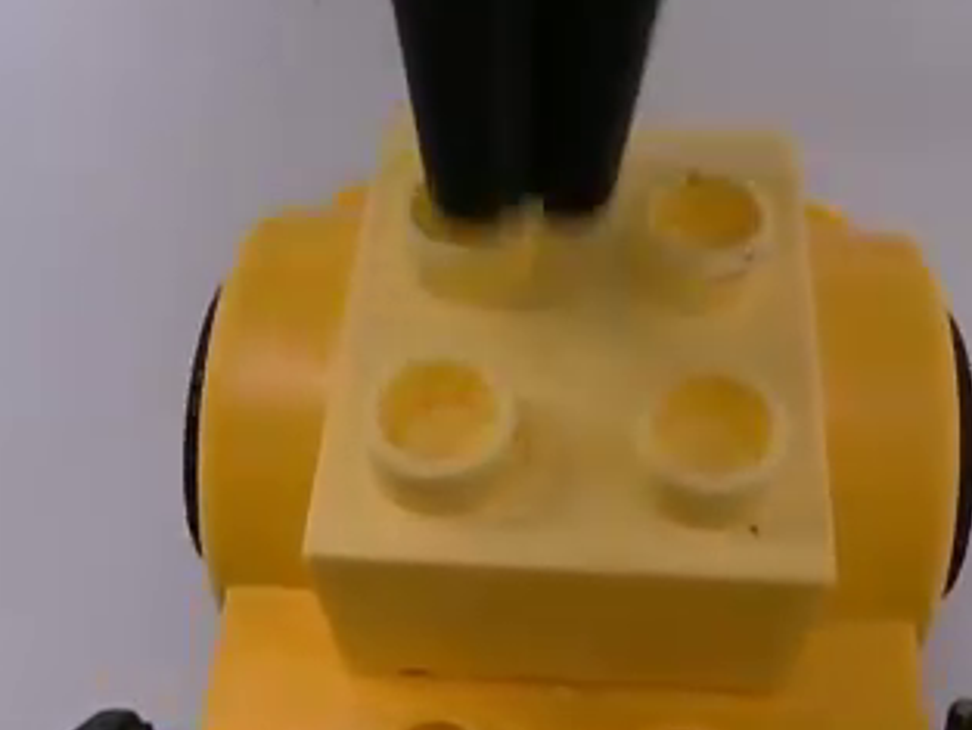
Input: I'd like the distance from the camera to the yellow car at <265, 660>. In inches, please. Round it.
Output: 3 in
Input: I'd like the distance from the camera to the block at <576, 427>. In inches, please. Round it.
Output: 3 in
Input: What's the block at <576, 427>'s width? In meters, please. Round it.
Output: 0.03 m
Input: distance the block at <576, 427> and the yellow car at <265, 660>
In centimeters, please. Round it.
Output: 3 cm
